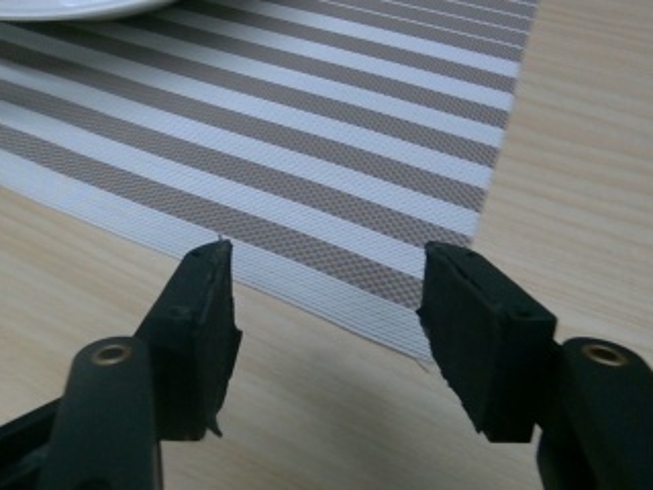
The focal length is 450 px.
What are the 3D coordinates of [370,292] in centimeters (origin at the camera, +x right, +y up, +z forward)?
(1.4, -1.5, 14.5)

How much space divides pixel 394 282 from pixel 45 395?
0.365ft

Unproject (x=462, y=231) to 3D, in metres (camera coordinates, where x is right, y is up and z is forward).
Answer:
(0.047, 0.005, 0.159)

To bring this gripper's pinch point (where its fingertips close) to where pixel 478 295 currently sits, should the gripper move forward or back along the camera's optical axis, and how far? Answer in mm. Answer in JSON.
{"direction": "back", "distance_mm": 34}

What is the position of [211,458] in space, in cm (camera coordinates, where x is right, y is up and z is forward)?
(-3.1, -5.7, 11.7)

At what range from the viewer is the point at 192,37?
21.0 centimetres

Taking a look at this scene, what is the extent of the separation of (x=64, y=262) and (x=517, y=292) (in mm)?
139

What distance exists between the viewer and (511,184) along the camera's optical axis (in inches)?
6.76

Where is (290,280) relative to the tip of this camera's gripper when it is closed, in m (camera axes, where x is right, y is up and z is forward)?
(-0.011, -0.005, 0.033)

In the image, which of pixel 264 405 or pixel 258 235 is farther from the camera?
pixel 258 235

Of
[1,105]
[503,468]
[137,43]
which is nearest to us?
[503,468]

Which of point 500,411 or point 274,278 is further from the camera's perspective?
point 274,278

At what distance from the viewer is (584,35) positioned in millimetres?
222

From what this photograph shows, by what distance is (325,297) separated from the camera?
14.3cm

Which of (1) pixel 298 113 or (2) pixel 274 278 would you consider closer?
(2) pixel 274 278

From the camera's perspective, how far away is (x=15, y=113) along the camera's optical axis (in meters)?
0.179

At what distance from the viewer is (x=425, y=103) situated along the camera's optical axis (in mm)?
192

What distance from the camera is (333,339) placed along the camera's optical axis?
13.6cm

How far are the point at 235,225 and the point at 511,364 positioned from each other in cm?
10.6

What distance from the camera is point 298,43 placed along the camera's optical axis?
21.0cm

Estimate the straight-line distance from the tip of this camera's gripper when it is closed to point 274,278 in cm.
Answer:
3.7

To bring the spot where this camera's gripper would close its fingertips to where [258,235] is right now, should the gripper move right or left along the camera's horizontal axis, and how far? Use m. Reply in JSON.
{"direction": "left", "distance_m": 0.023}

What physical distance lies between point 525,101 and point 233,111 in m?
0.124

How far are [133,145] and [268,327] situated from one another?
9.5 centimetres

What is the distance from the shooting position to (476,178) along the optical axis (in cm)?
17.2

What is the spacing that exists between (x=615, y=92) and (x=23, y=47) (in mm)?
272

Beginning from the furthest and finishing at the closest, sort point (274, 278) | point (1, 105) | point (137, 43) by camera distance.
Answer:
point (137, 43)
point (1, 105)
point (274, 278)
